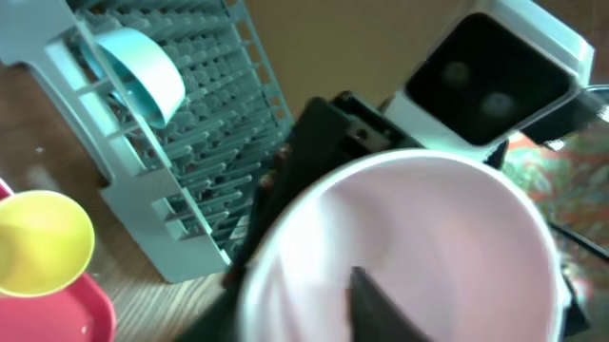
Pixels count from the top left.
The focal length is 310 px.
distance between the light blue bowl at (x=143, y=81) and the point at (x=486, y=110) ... 30.0cm
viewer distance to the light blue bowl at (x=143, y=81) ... 30.1cm
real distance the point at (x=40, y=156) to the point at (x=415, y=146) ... 36.7cm
